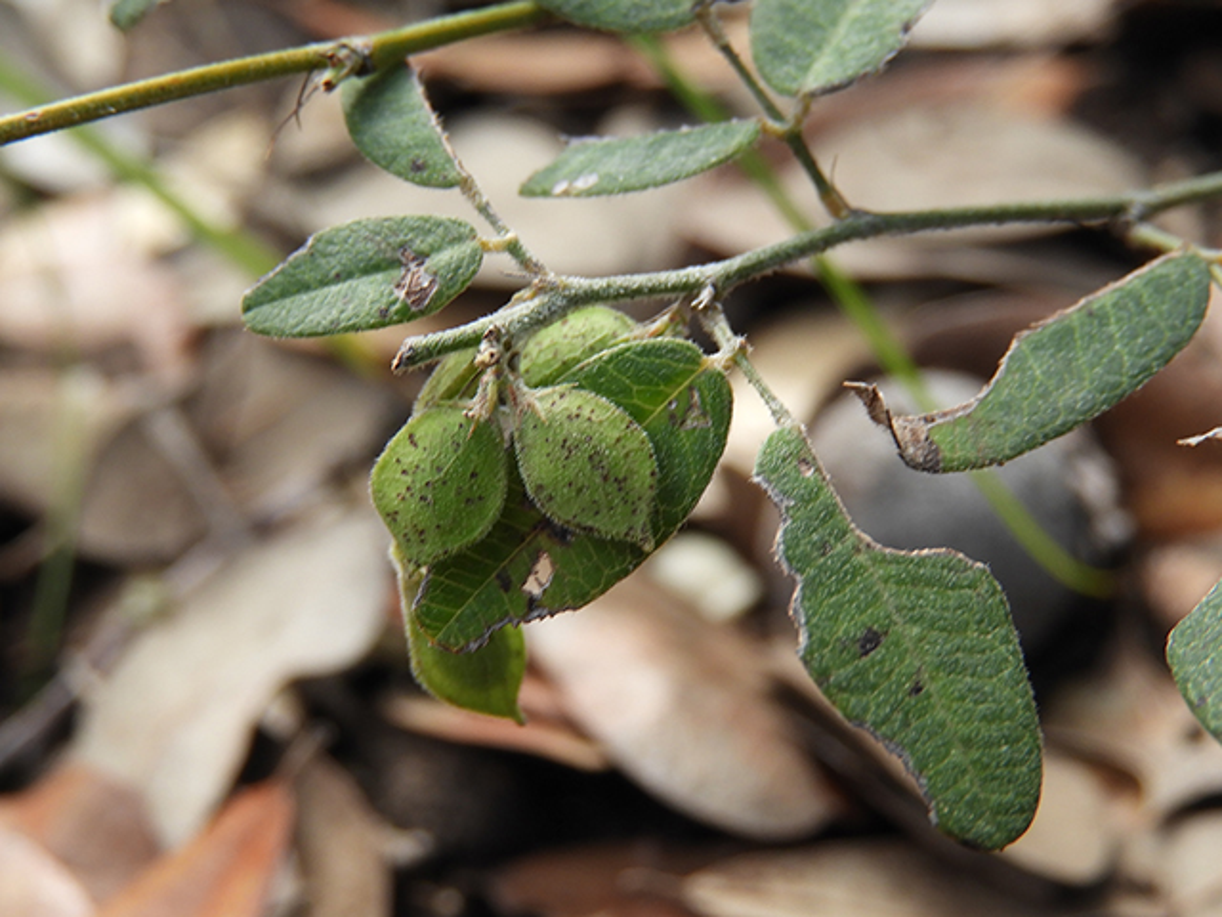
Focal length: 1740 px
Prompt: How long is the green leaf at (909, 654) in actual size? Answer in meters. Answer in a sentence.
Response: The length of the green leaf at (909, 654) is about 0.018 m.

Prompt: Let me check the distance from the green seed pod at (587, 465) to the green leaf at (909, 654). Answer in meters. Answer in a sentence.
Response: Measured point to point, the green seed pod at (587, 465) and the green leaf at (909, 654) are 0.015 m apart.

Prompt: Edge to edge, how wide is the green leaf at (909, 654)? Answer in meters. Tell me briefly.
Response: In reality, the green leaf at (909, 654) is 0.008 m wide.

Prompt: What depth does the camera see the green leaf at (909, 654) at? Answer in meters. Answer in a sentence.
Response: The camera sees the green leaf at (909, 654) at a depth of 0.069 m.

